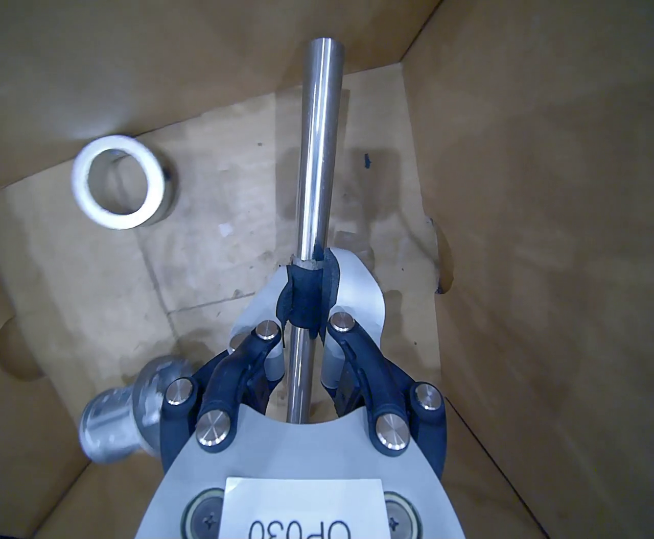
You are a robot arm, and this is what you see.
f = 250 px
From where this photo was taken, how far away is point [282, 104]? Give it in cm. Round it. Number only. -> 51
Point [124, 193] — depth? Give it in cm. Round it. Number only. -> 52
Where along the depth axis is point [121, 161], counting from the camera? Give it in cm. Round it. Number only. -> 51
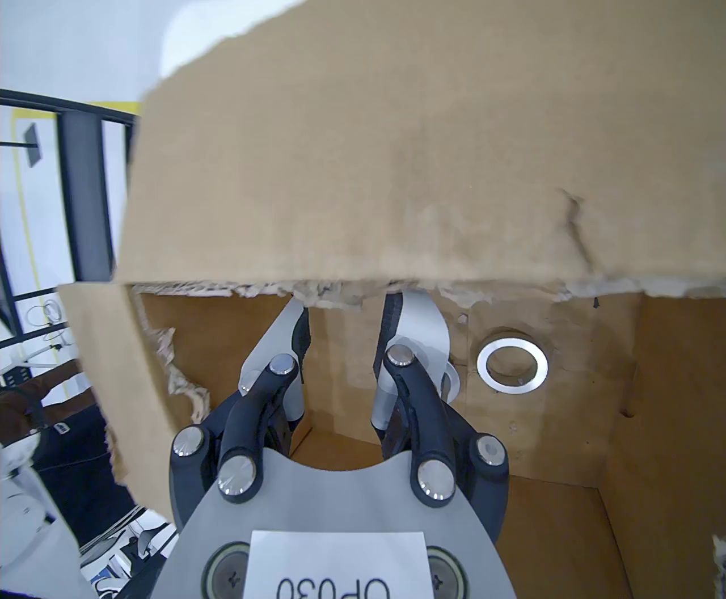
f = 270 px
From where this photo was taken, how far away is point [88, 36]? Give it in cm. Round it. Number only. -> 122
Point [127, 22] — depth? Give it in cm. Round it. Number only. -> 110
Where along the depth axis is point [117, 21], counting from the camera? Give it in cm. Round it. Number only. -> 112
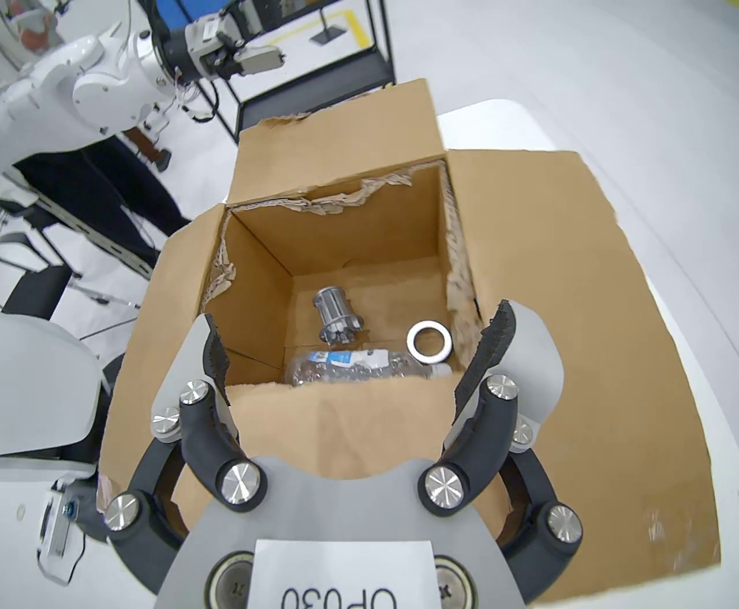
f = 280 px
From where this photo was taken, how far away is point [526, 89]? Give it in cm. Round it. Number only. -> 134
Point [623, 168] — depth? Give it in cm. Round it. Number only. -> 100
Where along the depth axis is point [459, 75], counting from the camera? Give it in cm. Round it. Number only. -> 154
